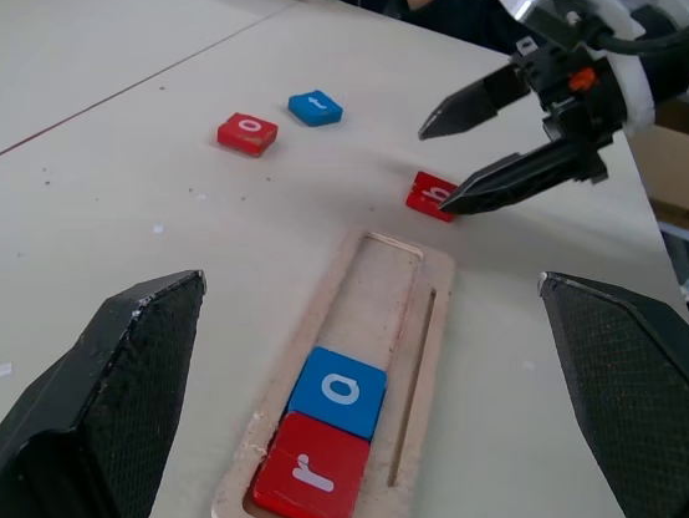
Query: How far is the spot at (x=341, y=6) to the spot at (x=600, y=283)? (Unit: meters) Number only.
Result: 0.591
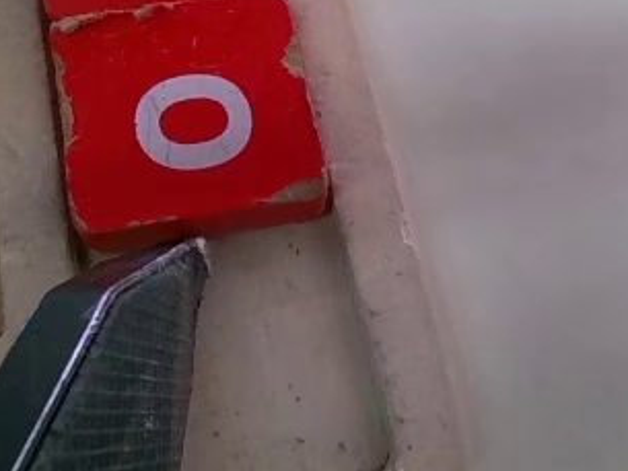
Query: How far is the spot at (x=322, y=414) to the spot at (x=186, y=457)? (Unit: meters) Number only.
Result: 0.016
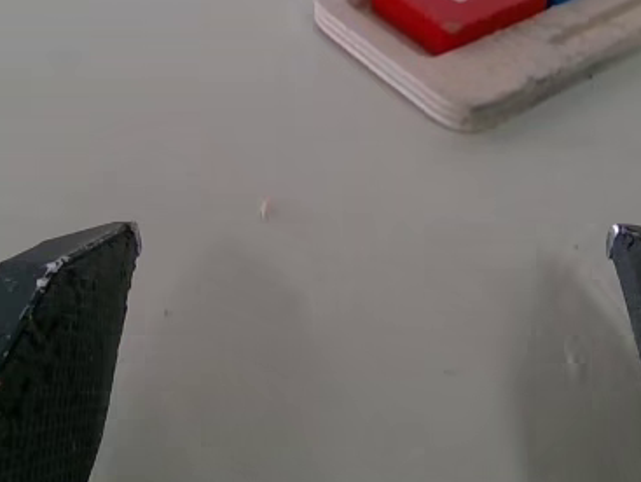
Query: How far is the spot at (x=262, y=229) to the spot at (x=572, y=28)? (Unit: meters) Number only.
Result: 0.081
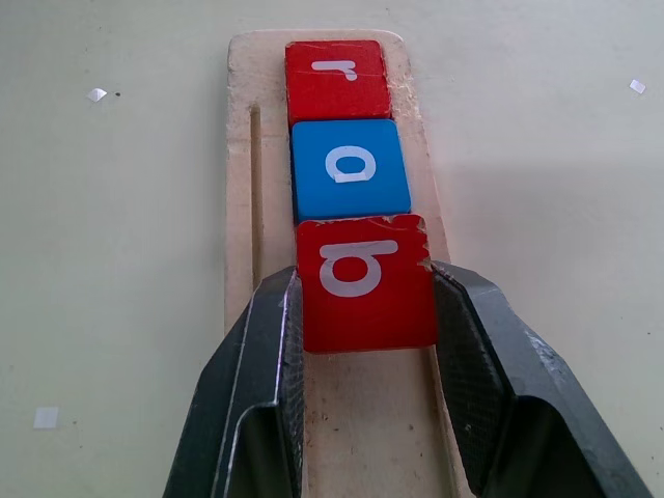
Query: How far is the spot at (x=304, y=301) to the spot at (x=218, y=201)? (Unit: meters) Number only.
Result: 0.045
